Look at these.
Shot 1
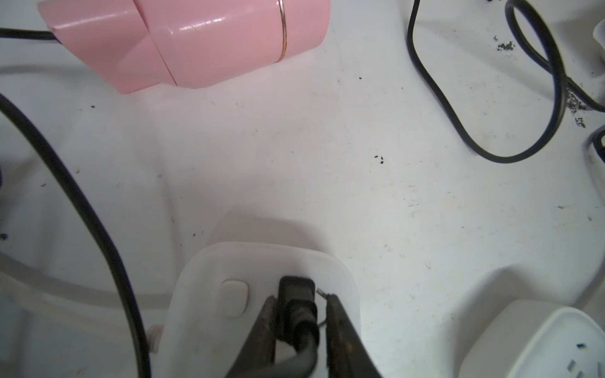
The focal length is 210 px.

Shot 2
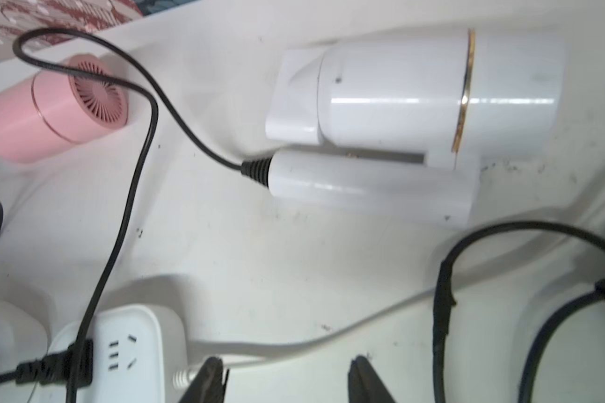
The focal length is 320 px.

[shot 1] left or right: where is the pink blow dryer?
Left
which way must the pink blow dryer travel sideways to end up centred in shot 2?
Right
